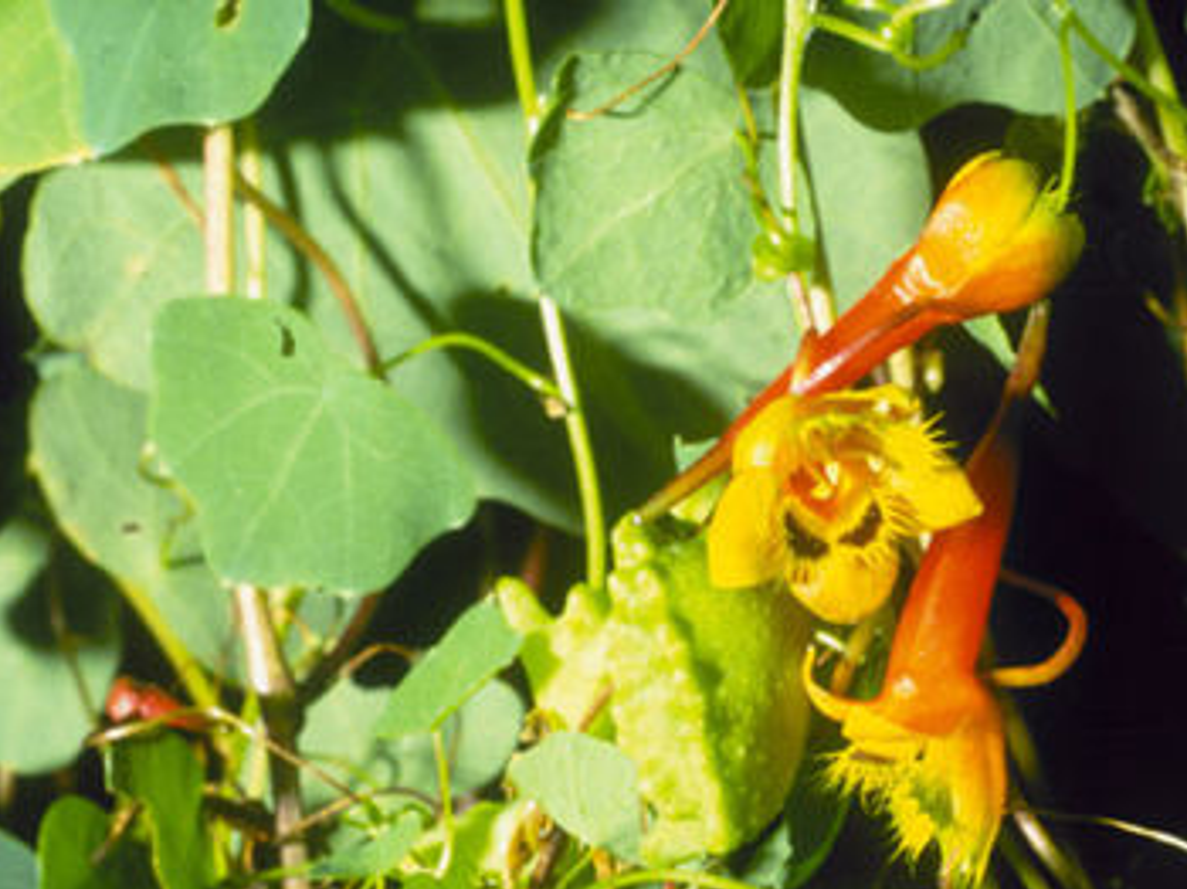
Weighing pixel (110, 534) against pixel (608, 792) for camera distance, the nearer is pixel (608, 792).
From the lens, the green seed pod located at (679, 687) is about 11.9cm away.
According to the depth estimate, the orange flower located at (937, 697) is 11.5cm from the camera.
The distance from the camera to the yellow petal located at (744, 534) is 11.3cm.
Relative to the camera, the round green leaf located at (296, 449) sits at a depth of 13.3cm.
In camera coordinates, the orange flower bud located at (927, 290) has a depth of 11.5cm.
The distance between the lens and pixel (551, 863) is 13.8cm.
